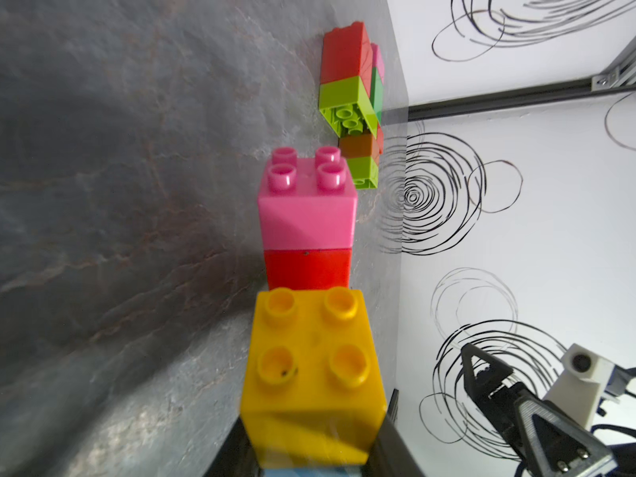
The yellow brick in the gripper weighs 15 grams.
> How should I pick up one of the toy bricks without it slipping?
Grip it firmly by opposite flat sides.
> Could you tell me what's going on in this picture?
A gripper holds toy bricks above a dark grey surface with more colourful bricks on it, beside a white wall decorated with black swirling circles.
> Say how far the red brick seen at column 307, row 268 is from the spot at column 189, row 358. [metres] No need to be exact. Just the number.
0.06
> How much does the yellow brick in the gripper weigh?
It weighs 15 grams.
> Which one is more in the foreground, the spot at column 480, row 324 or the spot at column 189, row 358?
spot at column 189, row 358
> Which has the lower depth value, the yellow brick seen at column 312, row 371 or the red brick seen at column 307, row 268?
yellow brick
